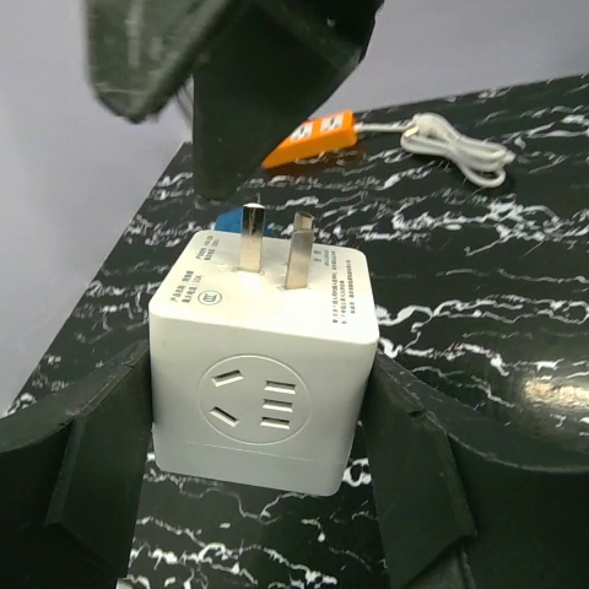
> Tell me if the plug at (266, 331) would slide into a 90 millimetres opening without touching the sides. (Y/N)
Y
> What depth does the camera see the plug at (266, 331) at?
That's 0.12 metres.
